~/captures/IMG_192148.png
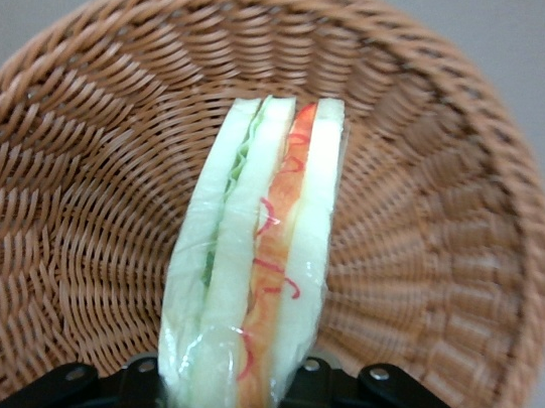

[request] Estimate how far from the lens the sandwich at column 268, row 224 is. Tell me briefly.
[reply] 13.5 centimetres, roughly.
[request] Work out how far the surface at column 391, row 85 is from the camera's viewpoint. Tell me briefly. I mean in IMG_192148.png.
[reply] I'd estimate 18.3 centimetres.
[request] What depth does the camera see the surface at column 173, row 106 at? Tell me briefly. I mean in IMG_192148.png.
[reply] The surface at column 173, row 106 sits about 20.6 centimetres away.
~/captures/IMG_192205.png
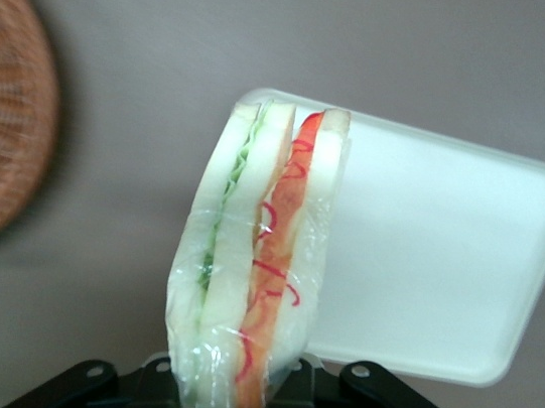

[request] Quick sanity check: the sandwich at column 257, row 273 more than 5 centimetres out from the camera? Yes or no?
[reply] yes
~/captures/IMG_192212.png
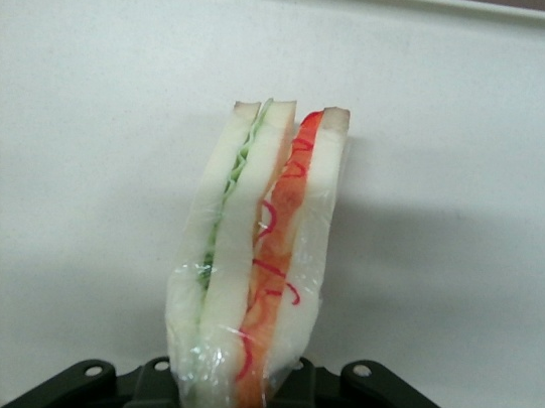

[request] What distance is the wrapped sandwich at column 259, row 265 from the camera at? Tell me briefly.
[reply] Somewhere near 11.8 centimetres.
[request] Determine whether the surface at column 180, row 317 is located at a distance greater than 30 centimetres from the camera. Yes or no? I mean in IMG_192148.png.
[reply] no
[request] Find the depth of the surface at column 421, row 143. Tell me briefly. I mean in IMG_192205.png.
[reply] That's 40.3 centimetres.
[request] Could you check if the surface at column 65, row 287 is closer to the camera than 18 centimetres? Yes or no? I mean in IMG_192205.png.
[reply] no
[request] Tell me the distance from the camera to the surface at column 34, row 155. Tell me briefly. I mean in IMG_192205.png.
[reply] 31.3 centimetres, roughly.
